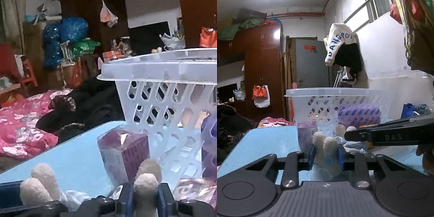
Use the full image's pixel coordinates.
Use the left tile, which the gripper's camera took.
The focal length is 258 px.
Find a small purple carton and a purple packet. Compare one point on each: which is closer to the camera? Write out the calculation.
Small purple carton: pixel (126, 155), depth ≈ 23.6 cm
Purple packet: pixel (196, 191), depth ≈ 20.4 cm
Depths: 20.4 < 23.6
Closer: purple packet
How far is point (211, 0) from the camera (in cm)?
222.3
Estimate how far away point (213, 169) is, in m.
0.220
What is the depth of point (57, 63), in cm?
314.6
